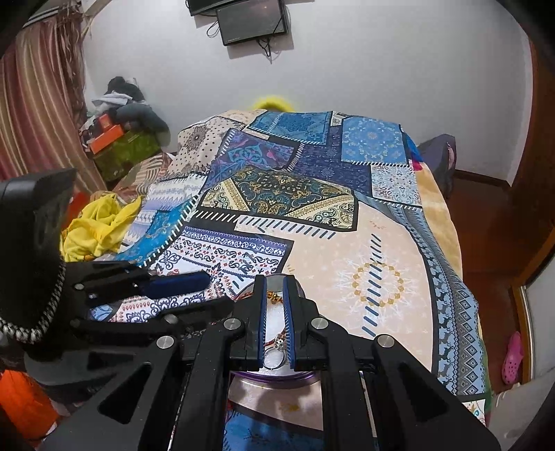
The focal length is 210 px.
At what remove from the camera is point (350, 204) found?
29.3cm

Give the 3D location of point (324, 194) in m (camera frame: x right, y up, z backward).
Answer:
(0.082, 0.053, -0.312)

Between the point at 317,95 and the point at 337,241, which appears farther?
the point at 317,95

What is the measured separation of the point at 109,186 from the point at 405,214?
2.011m

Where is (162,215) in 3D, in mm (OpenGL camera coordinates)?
(-279, 35, -503)

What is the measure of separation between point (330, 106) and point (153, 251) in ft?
4.234

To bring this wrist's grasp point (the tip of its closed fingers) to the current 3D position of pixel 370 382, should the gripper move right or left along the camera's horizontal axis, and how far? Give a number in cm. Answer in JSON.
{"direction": "right", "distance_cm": 3.4}

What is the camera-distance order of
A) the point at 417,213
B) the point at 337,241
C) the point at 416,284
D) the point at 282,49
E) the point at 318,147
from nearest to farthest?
the point at 416,284
the point at 337,241
the point at 417,213
the point at 318,147
the point at 282,49

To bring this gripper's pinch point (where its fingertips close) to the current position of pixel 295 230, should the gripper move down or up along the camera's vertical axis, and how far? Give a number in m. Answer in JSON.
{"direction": "up", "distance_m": 0.035}

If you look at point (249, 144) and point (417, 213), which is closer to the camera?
point (417, 213)

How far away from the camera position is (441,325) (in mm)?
133

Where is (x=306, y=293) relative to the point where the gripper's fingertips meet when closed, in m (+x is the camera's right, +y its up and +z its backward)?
(0.035, -0.026, -0.073)

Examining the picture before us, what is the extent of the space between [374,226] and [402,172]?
1.067 ft

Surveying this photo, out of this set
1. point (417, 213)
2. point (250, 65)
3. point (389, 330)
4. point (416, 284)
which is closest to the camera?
point (389, 330)

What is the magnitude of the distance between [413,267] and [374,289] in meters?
0.058

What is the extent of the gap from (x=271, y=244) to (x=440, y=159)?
123.6 centimetres

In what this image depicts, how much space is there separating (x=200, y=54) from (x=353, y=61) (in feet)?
3.183

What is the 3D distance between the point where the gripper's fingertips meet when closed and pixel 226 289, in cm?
11.7

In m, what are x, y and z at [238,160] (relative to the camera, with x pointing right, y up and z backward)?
(-0.078, 0.170, -0.502)

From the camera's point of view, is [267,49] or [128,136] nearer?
[267,49]

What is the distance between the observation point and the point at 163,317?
106mm

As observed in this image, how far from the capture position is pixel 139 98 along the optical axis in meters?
1.236

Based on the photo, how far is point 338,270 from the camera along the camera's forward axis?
0.212m

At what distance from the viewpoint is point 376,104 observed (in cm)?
103.6

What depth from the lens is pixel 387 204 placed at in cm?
40.3

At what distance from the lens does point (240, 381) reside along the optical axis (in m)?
0.146

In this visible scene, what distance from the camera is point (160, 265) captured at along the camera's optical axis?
10.18 inches
